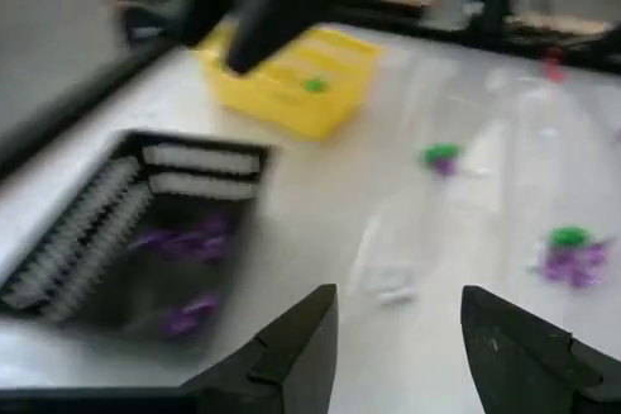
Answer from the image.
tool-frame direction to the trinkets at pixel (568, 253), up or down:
down
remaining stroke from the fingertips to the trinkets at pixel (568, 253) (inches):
7.4
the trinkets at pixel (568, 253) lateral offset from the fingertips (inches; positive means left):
-5.7
